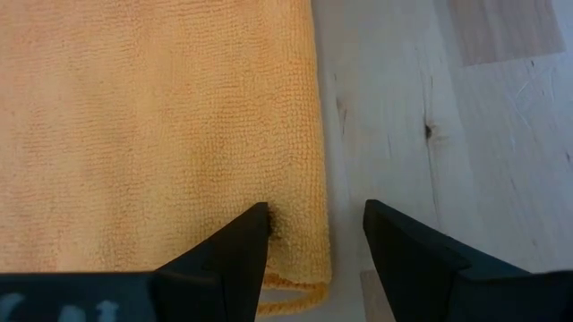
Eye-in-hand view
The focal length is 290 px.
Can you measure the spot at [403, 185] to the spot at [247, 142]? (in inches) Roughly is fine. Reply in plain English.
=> As the crow flies, the spot at [403, 185] to the spot at [247, 142] is 2 inches.
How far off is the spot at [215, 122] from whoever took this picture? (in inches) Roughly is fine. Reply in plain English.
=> The spot at [215, 122] lies at roughly 4 inches from the camera.
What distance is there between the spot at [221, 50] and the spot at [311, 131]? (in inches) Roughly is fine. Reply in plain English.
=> The 3D distance between the spot at [221, 50] and the spot at [311, 131] comes to 2 inches.
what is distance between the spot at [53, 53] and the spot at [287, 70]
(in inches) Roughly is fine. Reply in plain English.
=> The segment joining the spot at [53, 53] and the spot at [287, 70] has a length of 4 inches.
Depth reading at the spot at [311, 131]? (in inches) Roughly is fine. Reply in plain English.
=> The spot at [311, 131] lies at roughly 4 inches from the camera.
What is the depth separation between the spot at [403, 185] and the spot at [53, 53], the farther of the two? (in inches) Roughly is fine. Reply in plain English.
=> The spot at [53, 53] sits deeper in the scene than the spot at [403, 185], by 1 inch.
